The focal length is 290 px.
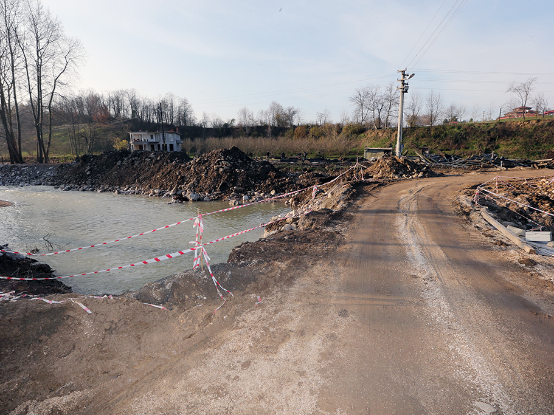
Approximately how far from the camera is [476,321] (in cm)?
479

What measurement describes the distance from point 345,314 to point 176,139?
6169 cm

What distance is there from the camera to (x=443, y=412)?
10.4ft

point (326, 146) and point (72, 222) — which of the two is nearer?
point (72, 222)

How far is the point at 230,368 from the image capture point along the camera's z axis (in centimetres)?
372

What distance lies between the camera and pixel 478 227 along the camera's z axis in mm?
9867

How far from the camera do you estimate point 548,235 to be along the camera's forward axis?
8572mm

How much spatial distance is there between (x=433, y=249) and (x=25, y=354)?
8741mm

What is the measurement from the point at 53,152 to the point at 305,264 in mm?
86670

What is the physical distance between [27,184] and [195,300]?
130ft

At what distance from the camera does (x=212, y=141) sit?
186 feet

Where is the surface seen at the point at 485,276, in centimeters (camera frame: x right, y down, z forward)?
(441, 146, 638)

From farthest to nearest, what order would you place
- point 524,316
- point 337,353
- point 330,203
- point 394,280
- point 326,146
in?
point 326,146 → point 330,203 → point 394,280 → point 524,316 → point 337,353

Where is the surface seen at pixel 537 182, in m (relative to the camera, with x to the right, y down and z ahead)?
(15.39, -1.48, 17.93)

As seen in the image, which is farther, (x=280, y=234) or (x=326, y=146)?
(x=326, y=146)

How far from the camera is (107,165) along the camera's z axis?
3327 centimetres

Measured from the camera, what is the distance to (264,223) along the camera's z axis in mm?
15751

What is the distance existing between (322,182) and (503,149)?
34537 millimetres

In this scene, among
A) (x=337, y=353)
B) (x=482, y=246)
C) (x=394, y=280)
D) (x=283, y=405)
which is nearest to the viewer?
(x=283, y=405)

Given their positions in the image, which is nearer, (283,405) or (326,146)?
(283,405)

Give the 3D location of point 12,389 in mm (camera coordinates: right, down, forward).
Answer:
(-3121, 2143, 3325)

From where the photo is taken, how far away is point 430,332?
4.50 meters

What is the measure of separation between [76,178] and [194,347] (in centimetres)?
3618
